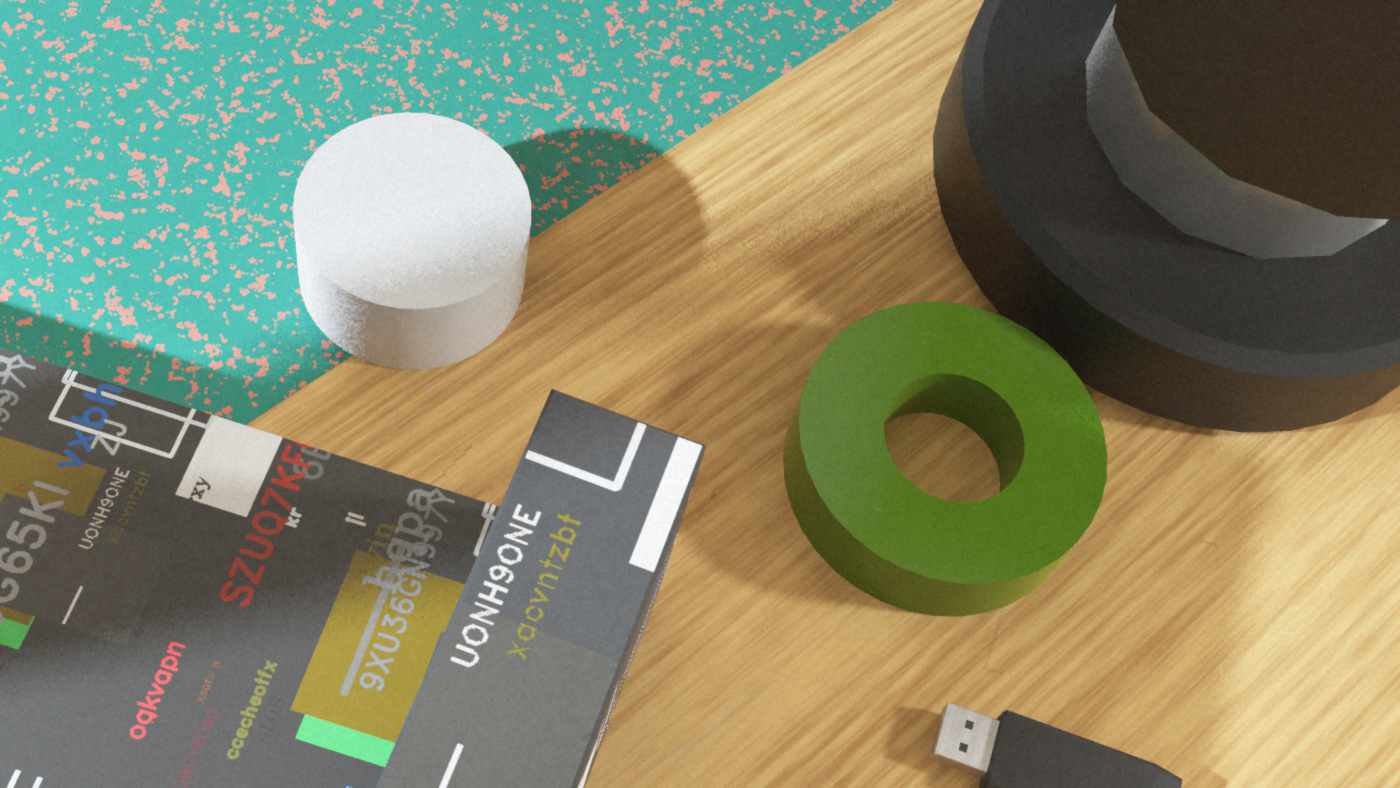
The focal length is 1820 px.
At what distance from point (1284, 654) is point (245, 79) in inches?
11.02

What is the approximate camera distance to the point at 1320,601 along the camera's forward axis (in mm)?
418

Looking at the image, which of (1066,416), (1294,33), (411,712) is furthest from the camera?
(1066,416)

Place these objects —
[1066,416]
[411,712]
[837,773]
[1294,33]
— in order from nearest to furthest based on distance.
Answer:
[411,712], [1294,33], [837,773], [1066,416]

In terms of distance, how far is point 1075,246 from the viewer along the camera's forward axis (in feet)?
1.35

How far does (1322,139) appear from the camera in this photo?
1.168ft

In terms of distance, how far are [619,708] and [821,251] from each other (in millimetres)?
127

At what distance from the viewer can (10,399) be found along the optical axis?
371 mm

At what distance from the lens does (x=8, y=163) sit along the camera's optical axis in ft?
1.39

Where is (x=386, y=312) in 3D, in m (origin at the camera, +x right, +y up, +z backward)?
(-0.067, 0.018, -0.391)

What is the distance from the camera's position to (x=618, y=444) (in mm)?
323

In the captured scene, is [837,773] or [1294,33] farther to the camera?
[837,773]

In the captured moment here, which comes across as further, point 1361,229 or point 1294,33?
point 1361,229

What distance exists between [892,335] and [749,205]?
0.188 ft

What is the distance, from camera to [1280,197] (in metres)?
0.40

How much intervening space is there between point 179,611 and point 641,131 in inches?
6.70

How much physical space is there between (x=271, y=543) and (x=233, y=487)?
15 mm

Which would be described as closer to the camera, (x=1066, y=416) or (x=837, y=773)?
(x=837, y=773)

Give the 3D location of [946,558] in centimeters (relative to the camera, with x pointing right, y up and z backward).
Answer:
(5.3, -3.5, -38.8)

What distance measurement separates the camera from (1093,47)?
0.43m

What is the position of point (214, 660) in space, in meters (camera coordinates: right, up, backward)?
(-0.094, -0.051, -0.351)

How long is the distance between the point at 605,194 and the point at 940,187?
0.08m

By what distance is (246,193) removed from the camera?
429mm
